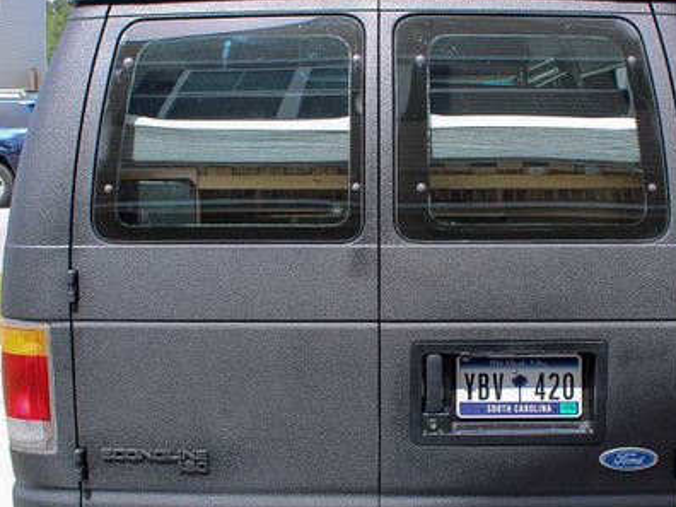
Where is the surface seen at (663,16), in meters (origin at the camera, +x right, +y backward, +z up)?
(0.88, -3.10, 0.65)

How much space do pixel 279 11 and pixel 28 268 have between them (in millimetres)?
963

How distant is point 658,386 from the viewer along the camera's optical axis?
301 cm

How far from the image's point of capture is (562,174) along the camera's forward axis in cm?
309

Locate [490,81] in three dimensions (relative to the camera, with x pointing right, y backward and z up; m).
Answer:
(0.42, -3.12, 0.47)

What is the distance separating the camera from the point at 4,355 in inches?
124

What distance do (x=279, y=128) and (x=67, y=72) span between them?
1.94 feet

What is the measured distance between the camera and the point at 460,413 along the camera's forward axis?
121 inches

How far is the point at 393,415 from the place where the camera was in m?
3.05

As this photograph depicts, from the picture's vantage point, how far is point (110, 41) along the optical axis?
3125 millimetres

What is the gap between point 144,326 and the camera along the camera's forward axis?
3047mm

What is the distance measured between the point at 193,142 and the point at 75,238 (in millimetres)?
407

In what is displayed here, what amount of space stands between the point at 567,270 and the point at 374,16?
2.81 feet

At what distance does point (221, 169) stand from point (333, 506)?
37.6 inches

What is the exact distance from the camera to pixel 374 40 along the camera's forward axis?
308 centimetres

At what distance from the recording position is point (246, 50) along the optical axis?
312 cm

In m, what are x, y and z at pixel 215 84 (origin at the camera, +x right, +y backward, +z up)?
(-0.33, -3.14, 0.46)

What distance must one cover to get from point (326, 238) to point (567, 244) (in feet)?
2.10
